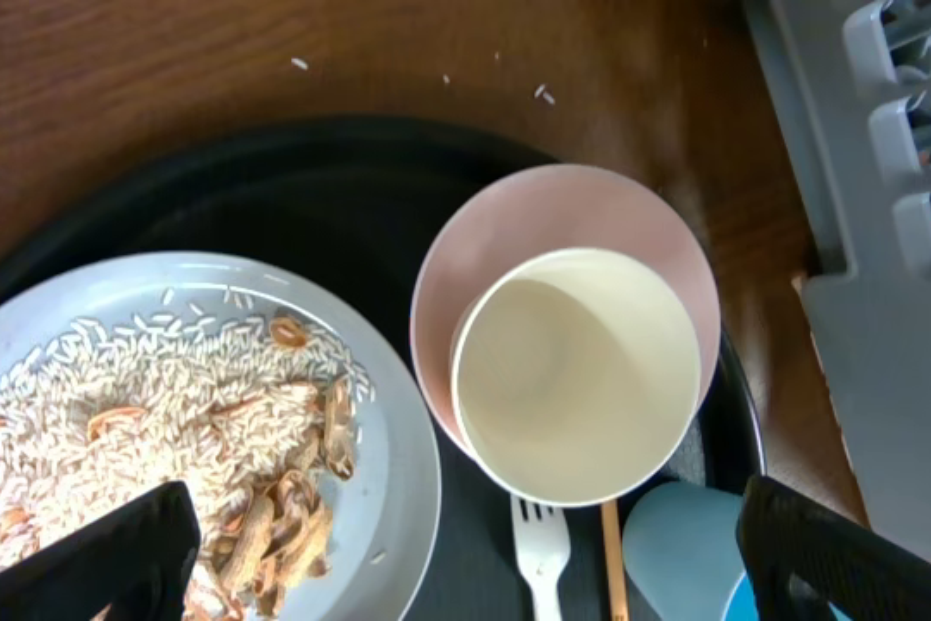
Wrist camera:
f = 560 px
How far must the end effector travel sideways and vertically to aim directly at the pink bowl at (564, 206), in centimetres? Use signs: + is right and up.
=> (3.5, 1.5)
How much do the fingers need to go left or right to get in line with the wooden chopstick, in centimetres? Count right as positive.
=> 6.7
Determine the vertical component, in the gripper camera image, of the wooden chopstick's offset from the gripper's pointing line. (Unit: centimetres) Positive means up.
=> -13.5
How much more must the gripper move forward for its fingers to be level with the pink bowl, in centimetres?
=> 13.5
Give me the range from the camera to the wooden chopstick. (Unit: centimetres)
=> 26.9
